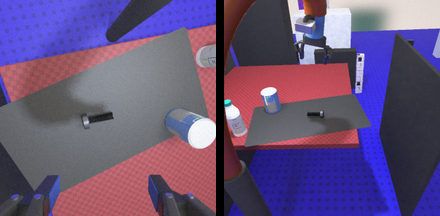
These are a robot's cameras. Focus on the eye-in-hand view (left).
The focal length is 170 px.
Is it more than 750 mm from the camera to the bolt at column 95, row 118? No
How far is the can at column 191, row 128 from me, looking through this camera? Roughly 367 mm
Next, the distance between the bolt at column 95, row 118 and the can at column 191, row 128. Roughly 219 mm
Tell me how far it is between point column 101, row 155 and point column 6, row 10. Roughly 1050 mm
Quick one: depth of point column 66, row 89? Roughly 406 mm
